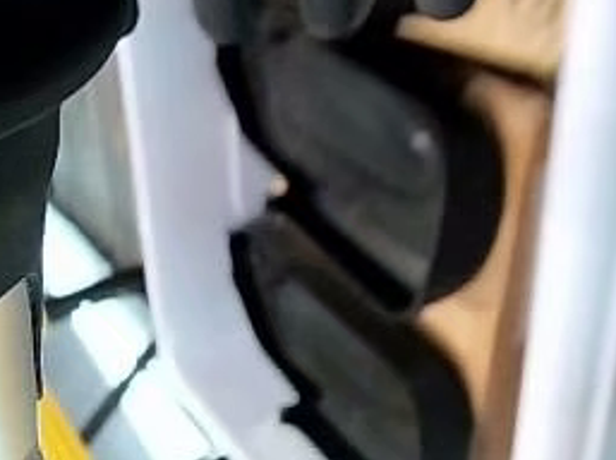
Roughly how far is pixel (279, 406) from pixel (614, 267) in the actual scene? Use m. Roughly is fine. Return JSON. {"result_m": 0.39}
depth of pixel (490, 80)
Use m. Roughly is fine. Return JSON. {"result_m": 0.33}
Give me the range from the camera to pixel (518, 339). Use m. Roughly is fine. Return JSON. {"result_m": 0.39}
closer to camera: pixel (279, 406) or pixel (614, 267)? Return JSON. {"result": "pixel (614, 267)"}
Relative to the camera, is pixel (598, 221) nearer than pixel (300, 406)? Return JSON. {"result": true}
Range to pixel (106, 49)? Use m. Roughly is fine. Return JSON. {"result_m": 0.07}
